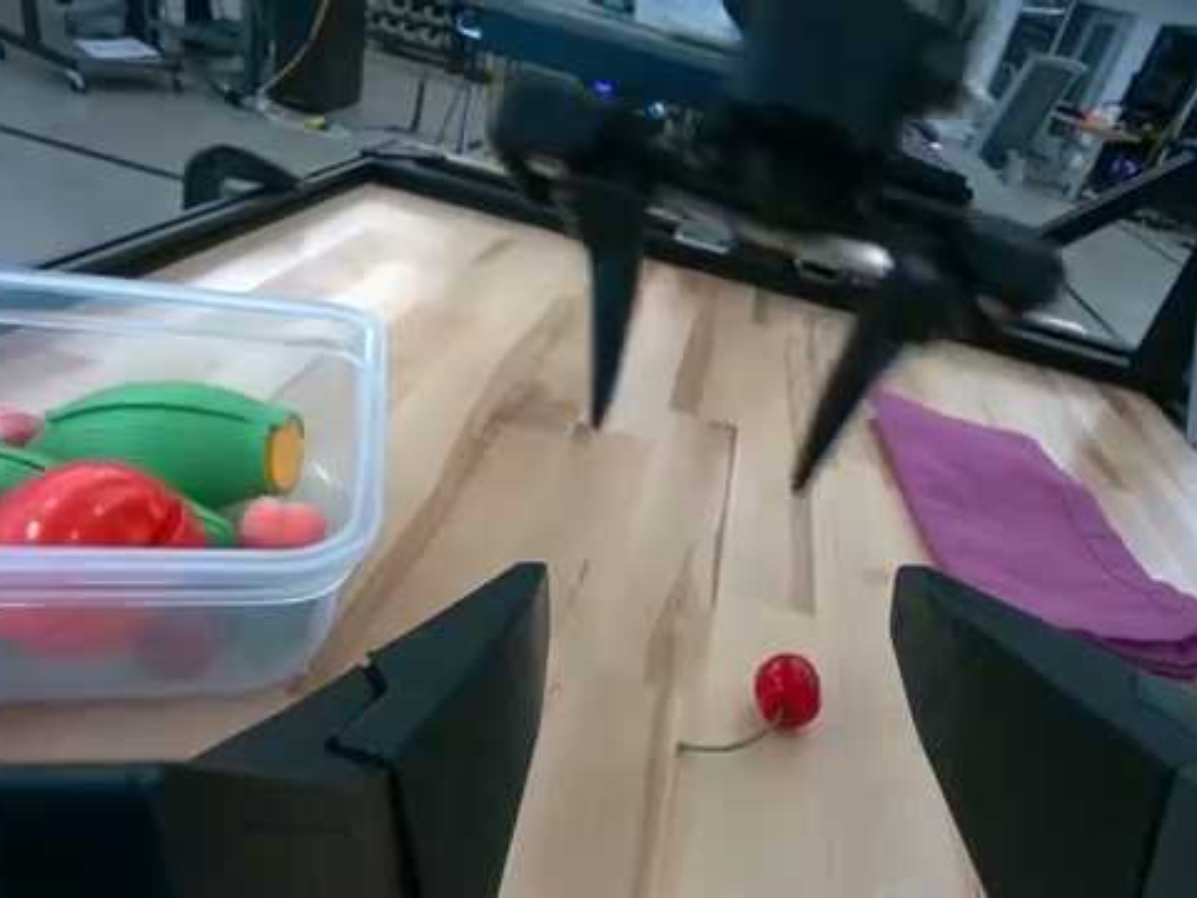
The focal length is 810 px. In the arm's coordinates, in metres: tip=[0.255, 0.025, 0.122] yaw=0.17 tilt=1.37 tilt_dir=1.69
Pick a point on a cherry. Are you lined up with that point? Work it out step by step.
Cherry: at (784, 692)
Going straight down, the gripper lands: below the image
Offset right in the image ≈ 0.061 m
Offset up in the image ≈ 0.100 m
Image right, in the arm's axes = (cos(yaw), sin(yaw)) = (cos(0.17), sin(0.17)) = (0.986, 0.169)
Image up, in the arm's axes = (-sin(yaw), cos(yaw)) = (-0.169, 0.986)
Move = offset right * image right + offset up * image up = 0.061 * (0.986, 0.169) + 0.100 * (-0.169, 0.986) = (0.043, 0.109) m
New position = tip + move = (0.255, 0.025) + (0.043, 0.109) = (0.298, 0.134) m
Length of the move = sqrt(0.043^2 + 0.109^2) = 0.117 m
Lined up (within 0.02 m)? 0.117 >= 0.02, so no
